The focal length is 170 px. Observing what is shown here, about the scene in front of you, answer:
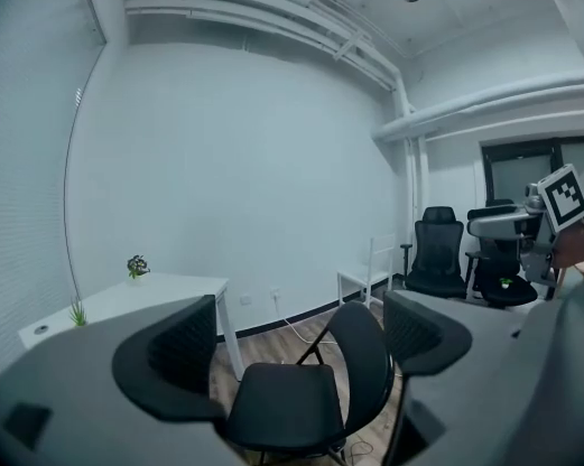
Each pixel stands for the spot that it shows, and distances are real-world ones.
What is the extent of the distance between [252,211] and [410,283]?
141.9cm

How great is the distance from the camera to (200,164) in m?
1.11

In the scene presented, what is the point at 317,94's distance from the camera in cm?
145.2

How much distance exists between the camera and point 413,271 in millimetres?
1456

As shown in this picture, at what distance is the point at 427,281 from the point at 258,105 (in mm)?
2123

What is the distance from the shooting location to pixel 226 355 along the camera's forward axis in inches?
45.91

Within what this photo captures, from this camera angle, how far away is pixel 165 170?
3.325 ft

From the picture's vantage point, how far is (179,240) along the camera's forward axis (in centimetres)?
111.8

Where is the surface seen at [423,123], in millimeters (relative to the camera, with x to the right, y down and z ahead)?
(1394, -1137, 1278)

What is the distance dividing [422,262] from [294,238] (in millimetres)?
1350

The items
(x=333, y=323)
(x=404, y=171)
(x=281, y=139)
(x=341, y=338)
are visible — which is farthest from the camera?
(x=404, y=171)

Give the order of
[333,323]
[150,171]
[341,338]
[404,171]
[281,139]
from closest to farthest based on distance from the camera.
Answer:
[341,338], [333,323], [150,171], [281,139], [404,171]

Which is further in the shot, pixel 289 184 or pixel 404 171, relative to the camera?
pixel 404 171

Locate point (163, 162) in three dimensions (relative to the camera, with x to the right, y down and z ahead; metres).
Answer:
(-0.938, -0.480, 0.996)

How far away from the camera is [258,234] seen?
136.2 cm

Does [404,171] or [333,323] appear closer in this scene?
[333,323]

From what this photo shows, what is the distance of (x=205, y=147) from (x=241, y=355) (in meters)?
1.63

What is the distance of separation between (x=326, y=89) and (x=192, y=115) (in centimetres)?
146.0

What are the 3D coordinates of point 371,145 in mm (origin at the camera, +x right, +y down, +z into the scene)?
(1016, -1115, 1847)

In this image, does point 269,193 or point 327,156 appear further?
point 327,156

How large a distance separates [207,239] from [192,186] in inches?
15.91

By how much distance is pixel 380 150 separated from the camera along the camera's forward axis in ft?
6.33

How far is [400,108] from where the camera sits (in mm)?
1554
